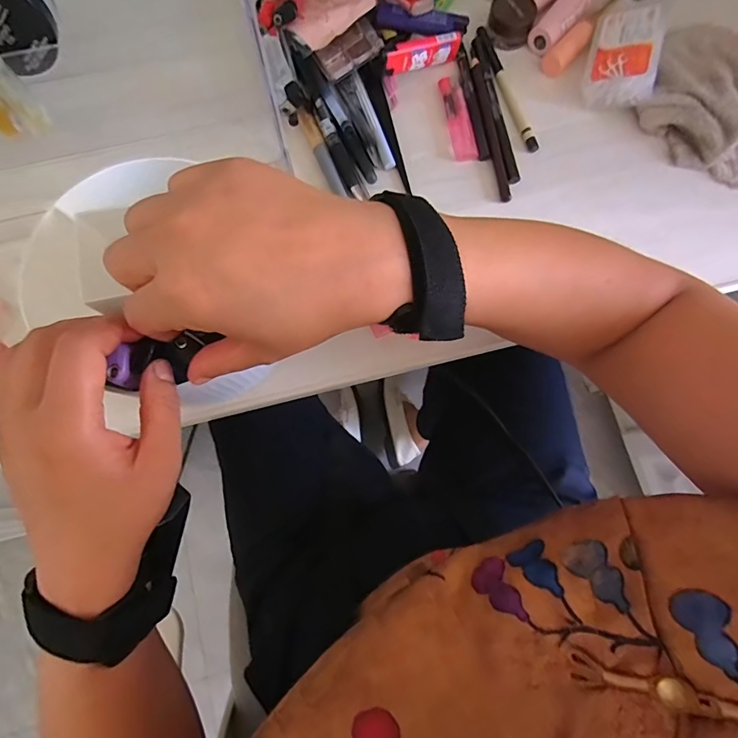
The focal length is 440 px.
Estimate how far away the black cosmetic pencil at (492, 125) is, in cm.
36.2
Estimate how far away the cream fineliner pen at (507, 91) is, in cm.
37.3
